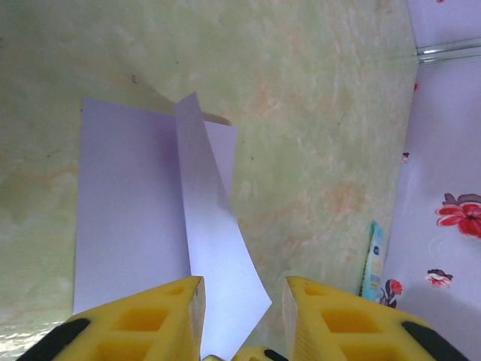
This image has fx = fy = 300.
The paper at pixel (136, 212) is located 83 millimeters from the end effector's fingertips.
